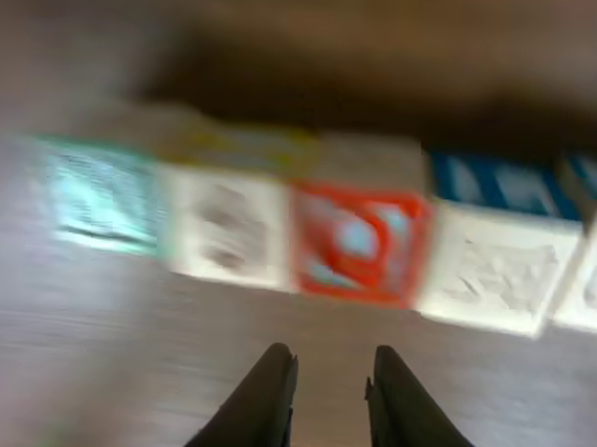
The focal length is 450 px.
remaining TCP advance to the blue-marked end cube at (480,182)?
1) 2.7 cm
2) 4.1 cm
1

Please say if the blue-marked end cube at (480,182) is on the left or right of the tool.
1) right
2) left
1

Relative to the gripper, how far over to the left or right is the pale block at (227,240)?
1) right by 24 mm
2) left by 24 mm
2

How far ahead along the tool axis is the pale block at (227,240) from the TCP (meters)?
0.022 m.

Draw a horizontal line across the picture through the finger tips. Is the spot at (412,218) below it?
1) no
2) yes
1

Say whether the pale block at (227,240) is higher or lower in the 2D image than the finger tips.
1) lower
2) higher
2

